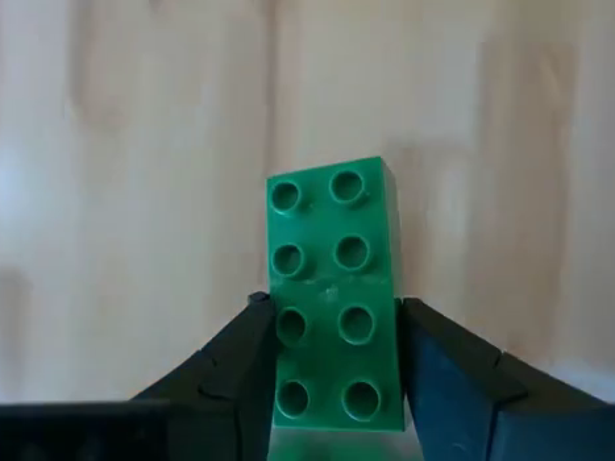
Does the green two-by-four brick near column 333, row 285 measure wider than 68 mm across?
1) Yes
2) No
2
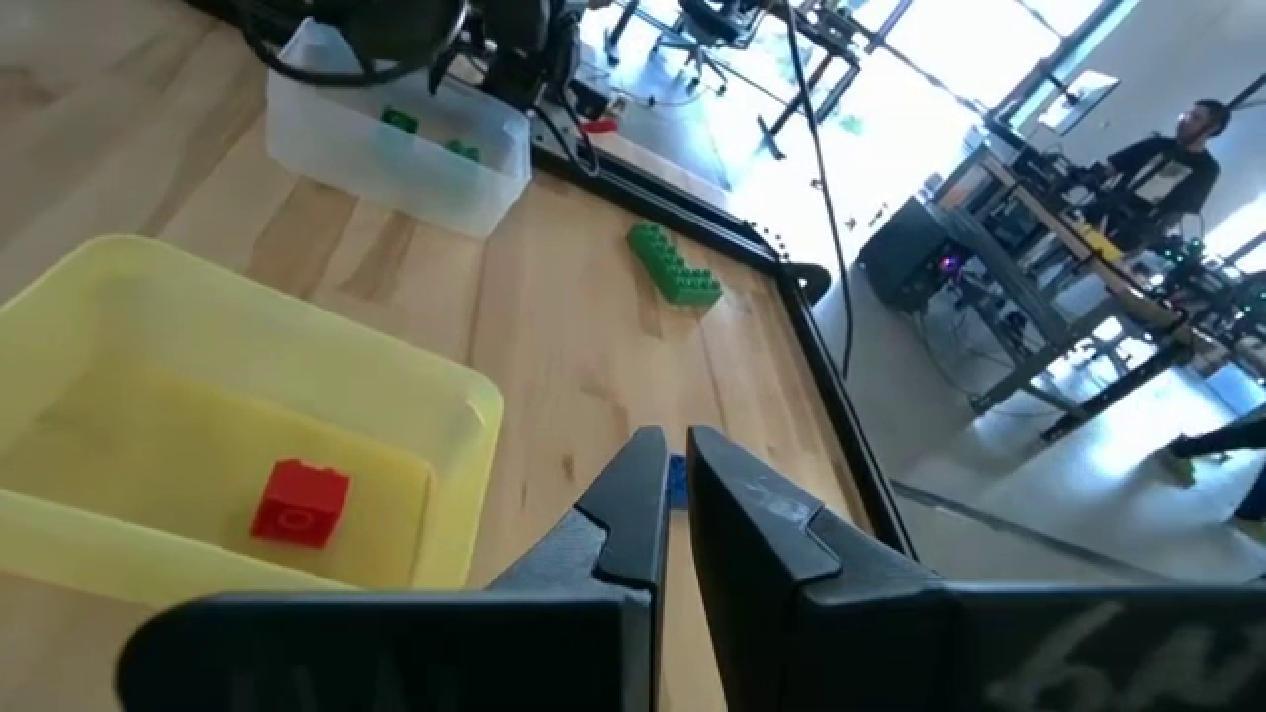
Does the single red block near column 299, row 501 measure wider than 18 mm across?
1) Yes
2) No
1
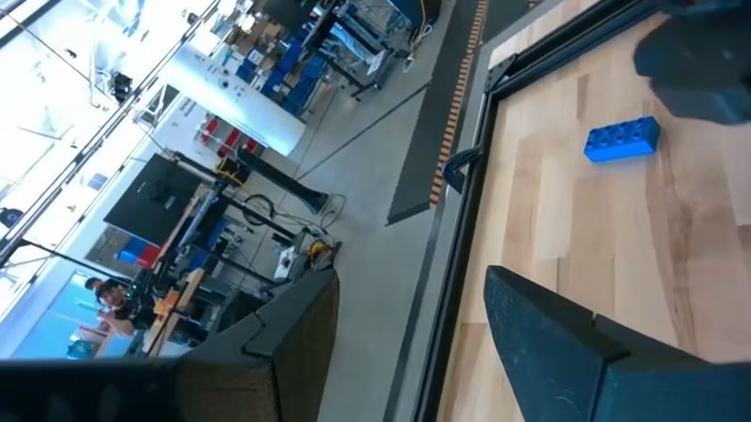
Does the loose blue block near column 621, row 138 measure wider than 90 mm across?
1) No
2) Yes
1
